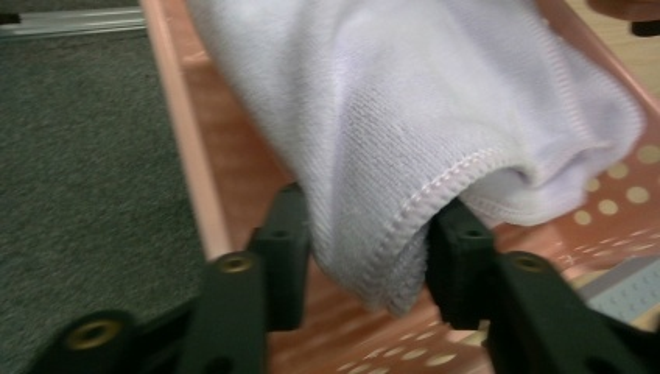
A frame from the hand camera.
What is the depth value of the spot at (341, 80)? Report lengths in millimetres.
Its depth is about 93 millimetres.
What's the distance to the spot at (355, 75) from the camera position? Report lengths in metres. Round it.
0.09 metres, roughly.
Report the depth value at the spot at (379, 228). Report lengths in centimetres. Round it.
Depth: 8 centimetres.
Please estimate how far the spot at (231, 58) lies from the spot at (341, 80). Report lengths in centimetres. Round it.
approx 3 centimetres
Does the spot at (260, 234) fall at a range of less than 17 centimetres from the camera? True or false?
True.
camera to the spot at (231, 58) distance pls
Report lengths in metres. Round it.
Depth: 0.10 metres.
